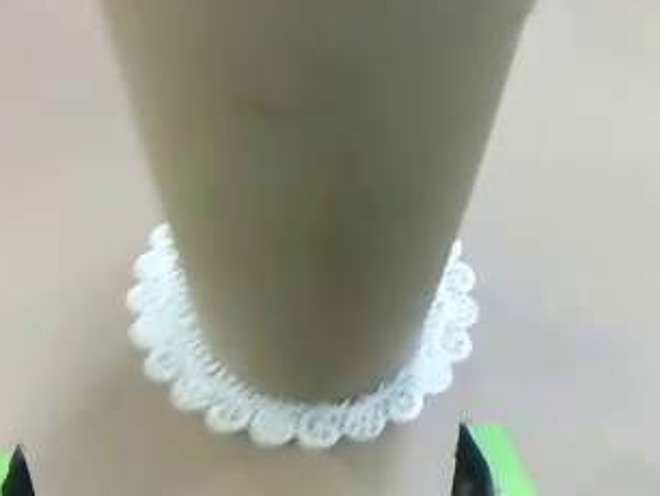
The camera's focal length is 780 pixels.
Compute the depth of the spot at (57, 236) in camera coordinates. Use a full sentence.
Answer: The distance between the lens and the spot at (57, 236) is 23.1 cm.
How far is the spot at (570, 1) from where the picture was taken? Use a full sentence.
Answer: Measured from the camera, the spot at (570, 1) is 32.8 cm away.
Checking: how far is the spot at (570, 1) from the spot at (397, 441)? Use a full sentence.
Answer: From the spot at (570, 1) to the spot at (397, 441) it is 22.6 cm.
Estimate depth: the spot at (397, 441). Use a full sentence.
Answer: Looking through the camera, the spot at (397, 441) is about 19.5 cm away.
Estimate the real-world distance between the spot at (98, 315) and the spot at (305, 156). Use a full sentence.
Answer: The spot at (98, 315) and the spot at (305, 156) are 11.2 cm apart.
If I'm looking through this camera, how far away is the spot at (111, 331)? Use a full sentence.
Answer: The spot at (111, 331) appears at a camera distance of 21.1 cm.
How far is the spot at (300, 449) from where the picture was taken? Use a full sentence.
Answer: The depth at the spot at (300, 449) is 19.2 cm.
